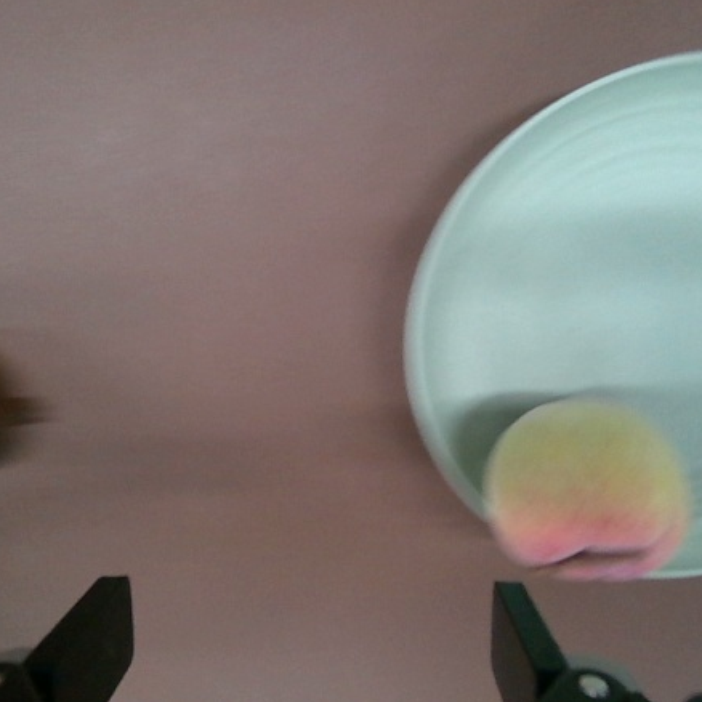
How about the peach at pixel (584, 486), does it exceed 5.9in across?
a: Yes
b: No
b

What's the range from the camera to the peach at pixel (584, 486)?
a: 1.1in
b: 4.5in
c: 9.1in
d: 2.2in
c

